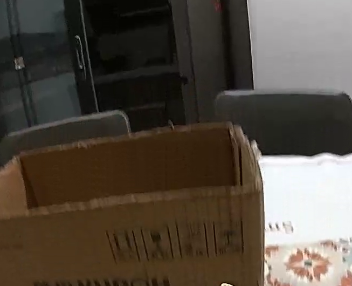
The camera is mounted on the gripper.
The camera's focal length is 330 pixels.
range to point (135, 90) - 175.9 cm
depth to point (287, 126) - 78.5 cm
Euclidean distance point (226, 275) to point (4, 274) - 15.9 cm
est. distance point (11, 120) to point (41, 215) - 165.4 cm
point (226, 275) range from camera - 19.2 cm
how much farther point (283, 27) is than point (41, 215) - 113.2 cm
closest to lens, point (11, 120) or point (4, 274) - point (4, 274)
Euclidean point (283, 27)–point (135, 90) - 82.2 cm
